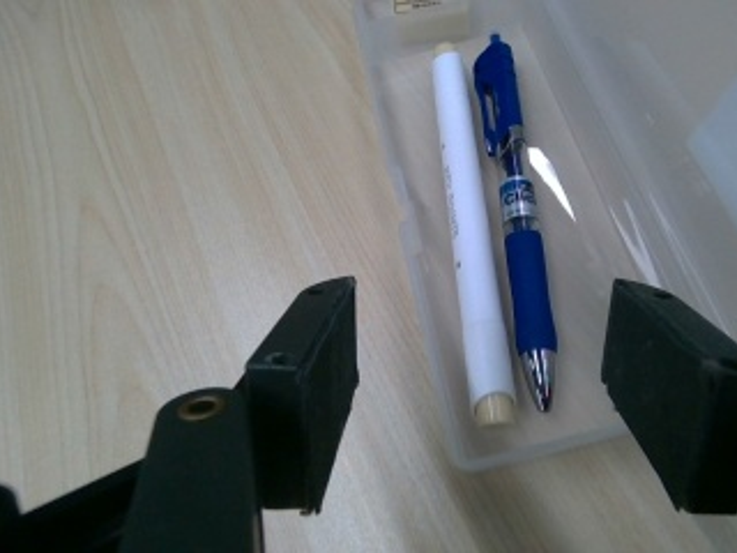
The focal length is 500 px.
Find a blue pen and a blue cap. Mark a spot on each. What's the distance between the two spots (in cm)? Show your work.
Blue pen: pixel (535, 339), depth: about 14.1 cm
Blue cap: pixel (496, 86), depth: about 18.6 cm
Offset in the image plane: about 8.9 cm
Depth offset = 18.6 - 14.1 = 4.5 cm
Distance = sqrt(offset in the image plane^2 + depth offset^2) = sqrt(8.9^2 + 4.5^2) = 10.0 cm
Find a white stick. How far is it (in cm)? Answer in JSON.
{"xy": [482, 316], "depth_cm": 14.6}
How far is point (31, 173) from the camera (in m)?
0.210
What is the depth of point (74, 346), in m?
0.172
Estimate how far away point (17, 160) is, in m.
0.215
